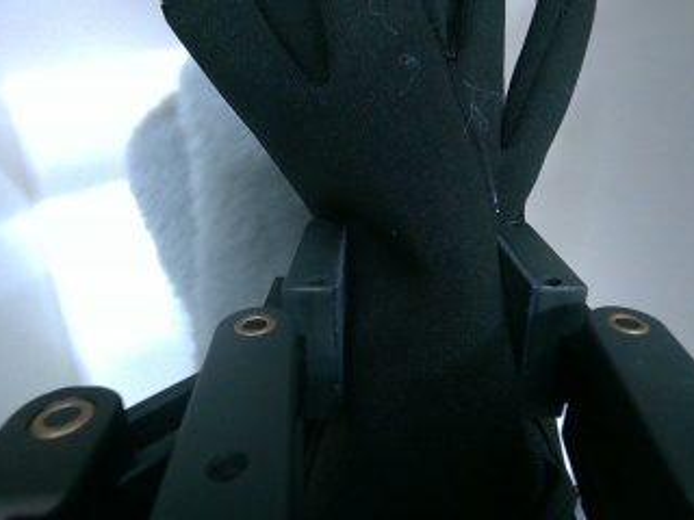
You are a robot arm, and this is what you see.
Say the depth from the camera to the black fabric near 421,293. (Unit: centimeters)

8.7

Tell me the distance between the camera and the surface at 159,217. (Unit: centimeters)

21.1

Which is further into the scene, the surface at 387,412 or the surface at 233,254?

surface at 233,254

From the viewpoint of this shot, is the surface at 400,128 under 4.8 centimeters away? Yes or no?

No.

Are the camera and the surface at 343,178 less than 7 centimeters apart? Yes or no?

No.

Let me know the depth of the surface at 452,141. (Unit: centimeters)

8.8

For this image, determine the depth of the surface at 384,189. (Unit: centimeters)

8.9

